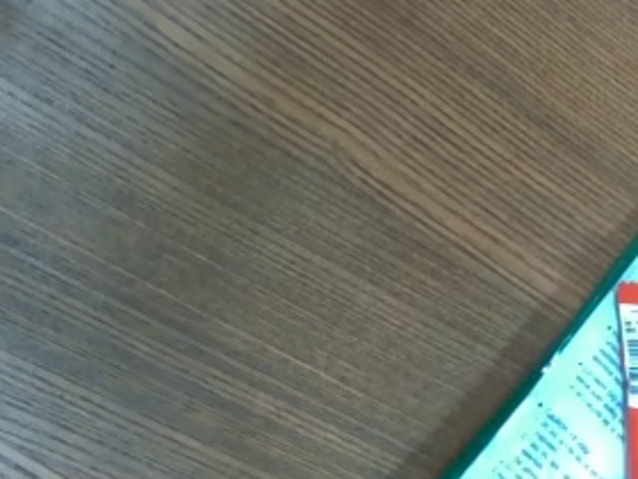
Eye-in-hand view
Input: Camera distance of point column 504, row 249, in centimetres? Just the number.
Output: 23.6
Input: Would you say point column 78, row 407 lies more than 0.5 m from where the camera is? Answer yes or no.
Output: no
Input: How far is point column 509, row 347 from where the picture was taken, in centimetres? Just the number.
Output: 23.6
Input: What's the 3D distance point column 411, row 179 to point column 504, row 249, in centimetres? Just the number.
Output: 3.8
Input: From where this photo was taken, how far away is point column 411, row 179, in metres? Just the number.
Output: 0.234
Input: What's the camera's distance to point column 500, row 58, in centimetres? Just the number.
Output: 23.7
